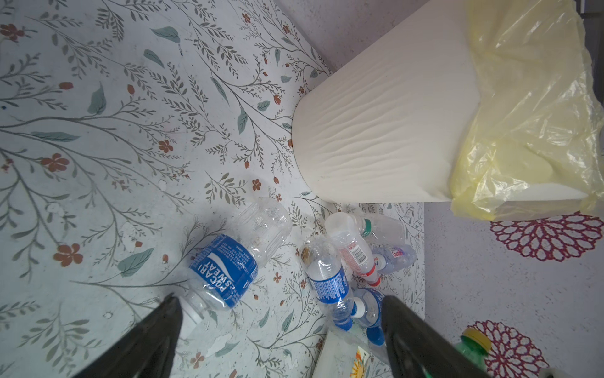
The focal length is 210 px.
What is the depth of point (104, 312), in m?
0.19
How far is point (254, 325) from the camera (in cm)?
28.9
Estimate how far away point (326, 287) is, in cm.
32.7
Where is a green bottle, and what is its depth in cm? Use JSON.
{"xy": [475, 345], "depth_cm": 60.6}
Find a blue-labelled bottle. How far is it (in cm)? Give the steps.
Location: (223, 269)
Endpoints: (202, 248), (249, 284)
Apparent span = √((249 - 202)² + (284 - 248)²) = 59 px
True span ≈ 6.1 cm
Distance = focal length × true span / apparent span = 210 × 6.1 / 59 = 21.7 cm
